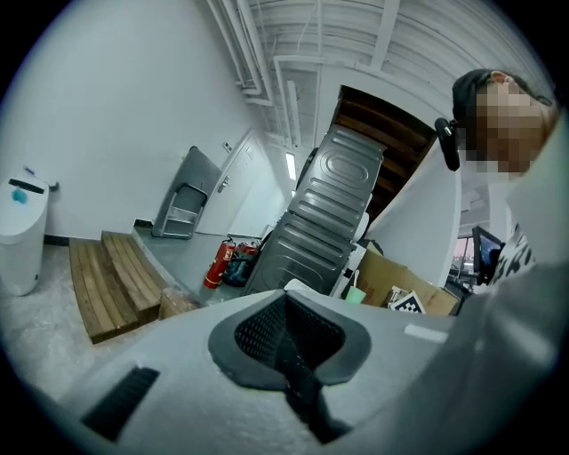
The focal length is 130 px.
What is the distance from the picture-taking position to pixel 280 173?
4.078 metres

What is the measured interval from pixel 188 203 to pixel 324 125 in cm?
216.2

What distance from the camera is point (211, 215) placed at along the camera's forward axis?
2237mm

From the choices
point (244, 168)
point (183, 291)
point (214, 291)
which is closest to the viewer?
point (183, 291)

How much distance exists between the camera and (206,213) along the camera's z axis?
6.919 feet

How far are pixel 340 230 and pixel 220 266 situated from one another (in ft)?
3.140

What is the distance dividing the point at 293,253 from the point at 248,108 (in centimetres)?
237.0

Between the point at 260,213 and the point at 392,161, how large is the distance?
3.682 meters

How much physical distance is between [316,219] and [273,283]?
1.630 feet

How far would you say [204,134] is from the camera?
4.543 feet

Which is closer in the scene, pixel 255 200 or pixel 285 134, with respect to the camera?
pixel 285 134

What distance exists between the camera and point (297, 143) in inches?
94.25

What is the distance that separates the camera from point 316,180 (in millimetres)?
871

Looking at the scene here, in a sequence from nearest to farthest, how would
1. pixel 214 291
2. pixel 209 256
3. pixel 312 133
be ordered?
pixel 214 291, pixel 209 256, pixel 312 133

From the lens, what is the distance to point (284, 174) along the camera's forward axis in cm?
405.0

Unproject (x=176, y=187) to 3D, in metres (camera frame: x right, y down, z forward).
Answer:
(-1.184, -0.419, 1.203)

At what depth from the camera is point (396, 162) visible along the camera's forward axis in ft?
4.703

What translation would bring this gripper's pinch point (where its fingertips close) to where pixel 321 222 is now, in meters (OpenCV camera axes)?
(0.223, -0.071, 0.725)

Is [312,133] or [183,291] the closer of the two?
[183,291]

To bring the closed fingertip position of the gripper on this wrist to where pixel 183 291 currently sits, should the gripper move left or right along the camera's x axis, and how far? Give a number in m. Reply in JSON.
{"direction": "left", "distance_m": 0.745}

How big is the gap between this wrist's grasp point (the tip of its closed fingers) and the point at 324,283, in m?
0.785

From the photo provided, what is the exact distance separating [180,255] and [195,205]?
0.683m

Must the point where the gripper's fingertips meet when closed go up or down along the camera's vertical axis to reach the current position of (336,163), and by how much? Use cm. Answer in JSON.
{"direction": "up", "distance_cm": 48.8}

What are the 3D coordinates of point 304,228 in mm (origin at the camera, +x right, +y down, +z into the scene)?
(124, 22, 845)

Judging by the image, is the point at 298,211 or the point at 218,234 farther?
the point at 218,234

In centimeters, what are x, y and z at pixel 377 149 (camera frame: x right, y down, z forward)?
(72.0, -59.1, 84.4)

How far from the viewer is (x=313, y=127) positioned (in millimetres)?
1980
